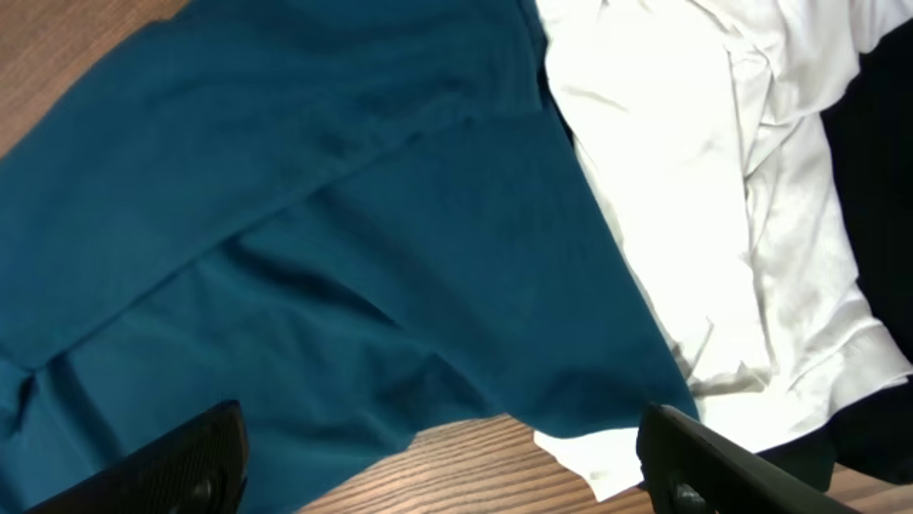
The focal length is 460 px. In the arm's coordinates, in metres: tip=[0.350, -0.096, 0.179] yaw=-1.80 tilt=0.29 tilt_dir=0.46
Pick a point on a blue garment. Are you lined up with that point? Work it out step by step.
Blue garment: pixel (305, 240)
Going straight down, the gripper lands at: (511, 255)
Gap right in the image ≈ -0.134 m
Gap up in the image ≈ 0.002 m
Image right, in the arm's axes = (cos(yaw), sin(yaw)) = (cos(-1.80), sin(-1.80)) = (-0.227, -0.974)
Image up, in the arm's axes = (-sin(yaw), cos(yaw)) = (0.974, -0.227)
Move = gap right · image right + gap up · image up = -0.134 · (-0.227, -0.974) + 0.002 · (0.974, -0.227) = (0.032, 0.130) m
Goal = tip + move = (0.350, -0.096) + (0.032, 0.130) = (0.382, 0.034) m
Length of the move = √(0.032² + 0.130²) = 0.134 m
Lined up (within 0.02 m)? 0.134 ≥ 0.02, so no
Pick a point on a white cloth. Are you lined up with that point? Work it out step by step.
White cloth: pixel (695, 83)
Going straight down, the gripper lands at: (511, 255)
Gap right in the image ≈ 0.086 m
Gap up in the image ≈ 0.092 m
Image right, in the arm's axes = (cos(yaw), sin(yaw)) = (cos(-1.80), sin(-1.80)) = (-0.227, -0.974)
Image up, in the arm's axes = (-sin(yaw), cos(yaw)) = (0.974, -0.227)
Move = gap right · image right + gap up · image up = 0.086 · (-0.227, -0.974) + 0.092 · (0.974, -0.227) = (0.070, -0.105) m
Goal = tip + move = (0.350, -0.096) + (0.070, -0.105) = (0.420, -0.201) m
Length of the move = √(0.070² + (-0.105)²) = 0.126 m
Lined up (within 0.02 m)? 0.126 ≥ 0.02, so no
